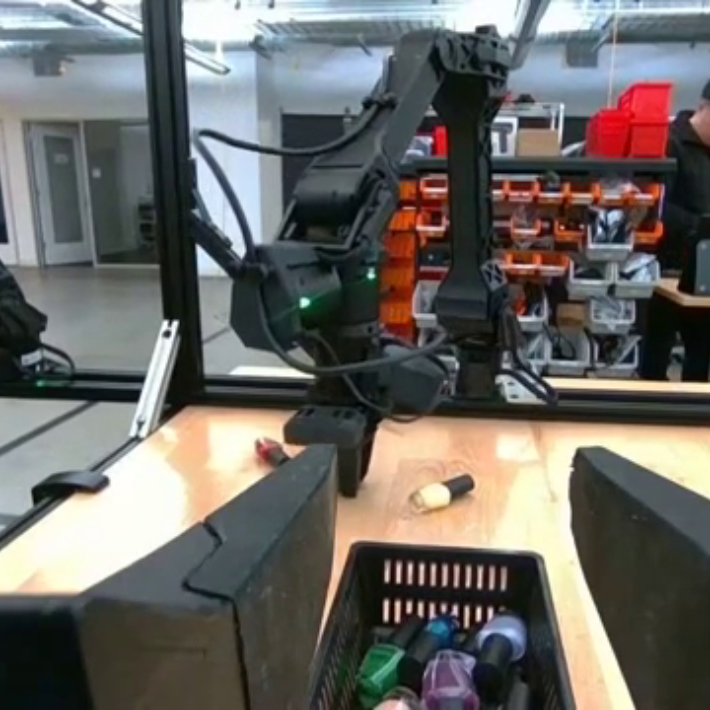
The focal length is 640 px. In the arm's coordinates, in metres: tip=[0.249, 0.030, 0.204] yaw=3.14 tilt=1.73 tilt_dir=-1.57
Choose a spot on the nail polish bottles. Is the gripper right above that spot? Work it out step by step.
Nail polish bottles: pixel (434, 661)
Going straight down, the gripper lands: below the picture
Gap right in the picture ≈ 0.017 m
Gap up in the picture ≈ 0.196 m
Picture right, in the arm's axes = (cos(yaw), sin(yaw)) = (cos(3.14), sin(3.14)) = (-1.000, 0.002)
Picture up, in the arm's axes = (-sin(yaw), cos(yaw)) = (-0.002, -1.000)
Move = gap right × picture right + gap up × picture up = 0.017 × (-1.000, 0.002) + 0.196 × (-0.002, -1.000) = (-0.017, -0.196) m
New position = tip + move = (0.249, 0.030) + (-0.017, -0.196) = (0.232, -0.166) m
Length of the move = √((-0.017)² + (-0.196)²) = 0.197 m
Lined up (within 0.02 m)? 0.197 ≥ 0.02, so no
